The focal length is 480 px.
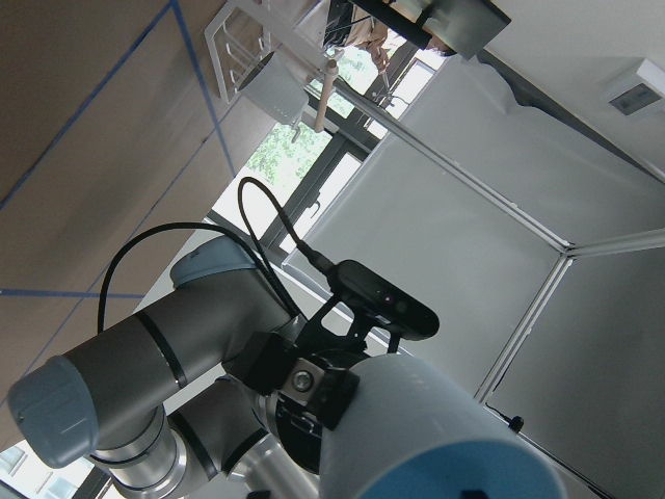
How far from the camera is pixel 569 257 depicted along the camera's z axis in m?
1.694

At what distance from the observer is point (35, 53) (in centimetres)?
42.2

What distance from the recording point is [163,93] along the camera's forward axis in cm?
67.8

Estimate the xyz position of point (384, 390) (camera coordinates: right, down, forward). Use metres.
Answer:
(0.025, 0.066, 0.232)

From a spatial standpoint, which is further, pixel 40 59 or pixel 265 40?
pixel 265 40

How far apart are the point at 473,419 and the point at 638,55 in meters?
2.190

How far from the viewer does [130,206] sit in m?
0.810

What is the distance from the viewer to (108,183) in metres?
0.690

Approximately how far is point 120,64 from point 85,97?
5.6 cm

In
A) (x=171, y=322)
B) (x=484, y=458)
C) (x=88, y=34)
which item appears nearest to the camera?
(x=484, y=458)

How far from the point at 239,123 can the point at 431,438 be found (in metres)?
0.994

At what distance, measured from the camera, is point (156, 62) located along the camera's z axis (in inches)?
24.14

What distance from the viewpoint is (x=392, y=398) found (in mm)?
223

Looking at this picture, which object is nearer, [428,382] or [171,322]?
[428,382]

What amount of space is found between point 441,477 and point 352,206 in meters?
1.921

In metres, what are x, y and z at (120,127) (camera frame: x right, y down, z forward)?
(-0.277, -0.163, 0.629)

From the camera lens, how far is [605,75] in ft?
6.767

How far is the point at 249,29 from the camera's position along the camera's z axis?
2.699 ft

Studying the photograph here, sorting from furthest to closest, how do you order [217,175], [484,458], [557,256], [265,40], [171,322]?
1. [557,256]
2. [217,175]
3. [265,40]
4. [171,322]
5. [484,458]

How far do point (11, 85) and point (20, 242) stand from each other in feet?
0.733

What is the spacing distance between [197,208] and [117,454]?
83.7cm

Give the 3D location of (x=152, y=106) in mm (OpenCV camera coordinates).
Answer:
(-252, -203, 673)

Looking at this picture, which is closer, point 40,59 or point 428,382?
point 428,382
